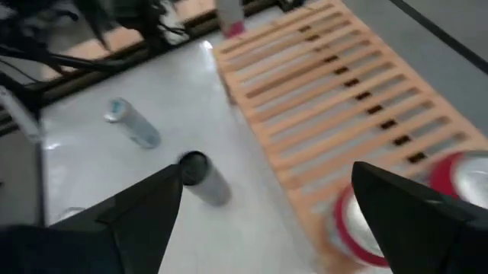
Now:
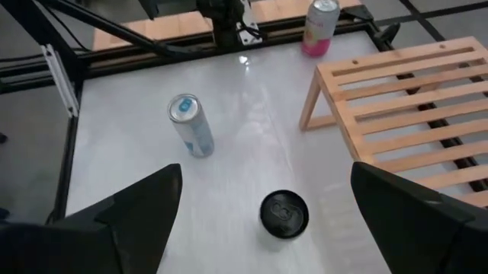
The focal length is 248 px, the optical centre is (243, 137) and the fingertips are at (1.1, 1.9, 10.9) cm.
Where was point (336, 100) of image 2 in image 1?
[226, 72]
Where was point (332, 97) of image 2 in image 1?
[223, 71]
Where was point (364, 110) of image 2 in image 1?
[247, 76]
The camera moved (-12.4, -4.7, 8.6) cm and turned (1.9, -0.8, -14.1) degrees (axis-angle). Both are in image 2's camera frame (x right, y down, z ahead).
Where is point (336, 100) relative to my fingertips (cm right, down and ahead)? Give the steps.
Match in image 1: (226, 72)
Lens distortion: small
Without the rotation = (226, 72) rotated by (-1.9, 0.8, 14.1) degrees = (245, 79)
Shift in x = 245 − 336 = -91 px
Pixels from centre = 245 − 243 = 2 px
Depth = (focal length × move right − pixels from centre × move ahead) ÷ shift = (248 × (-12.4) − 2 × 8.6) ÷ (-91) = (-3075.2 − 17.2) ÷ (-91) = -3092.4 ÷ (-91) = 34.0 cm
Right of the camera ≈ 12.9 cm
Down from the camera ≈ -5.2 cm
Offset = (right, down, depth) − fingertips = (12.9, -5.2, 34.0) − (1.1, 1.9, 10.9) = (11.8, -7.1, 23.1) cm
If I closed now, would that point be between the fingertips? no
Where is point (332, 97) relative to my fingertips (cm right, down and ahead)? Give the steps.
Match in image 1: (223, 71)
Lens distortion: small
Without the rotation = (223, 71) rotated by (-1.9, 0.8, 14.1) degrees = (242, 77)
Shift in x = 242 − 332 = -90 px
Pixels from centre = 242 − 243 = -1 px
Depth = (focal length × move right − pixels from centre × move ahead) ÷ shift = (248 × (-12.4) − (-1) × 8.6) ÷ (-90) = (-3075.2 − (-8.6)) ÷ (-90) = -3066.6 ÷ (-90) = 34.1 cm
Right of the camera ≈ 12.4 cm
Down from the camera ≈ -5.6 cm
Offset = (right, down, depth) − fingertips = (12.4, -5.6, 34.1) − (1.1, 1.9, 10.9) = (11.3, -7.5, 23.2) cm
If I closed now, would that point be between the fingertips? no
